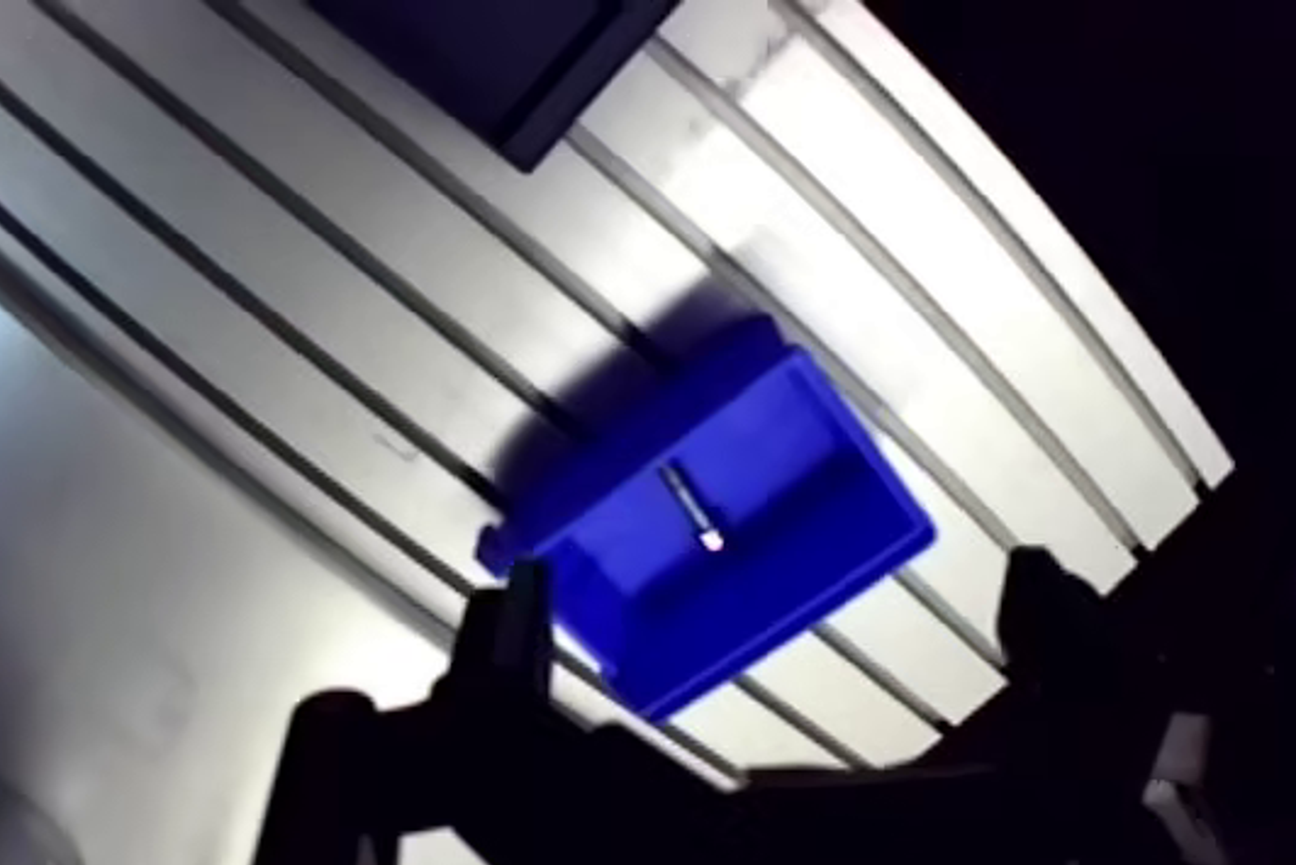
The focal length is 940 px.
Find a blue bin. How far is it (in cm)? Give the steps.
Position in the image: (680, 610)
Opposite edges: (615, 422), (789, 639)
Apparent size = sqrt((789 - 615)**2 + (639 - 422)**2) = 278 px
Physical size ~ 11.8 cm
Distance from the camera = focal length * physical size / apparent size = 940 * 11.8 / 278 = 39.9 cm
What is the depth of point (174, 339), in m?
0.404
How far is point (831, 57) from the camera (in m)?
0.361
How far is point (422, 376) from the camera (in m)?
0.413
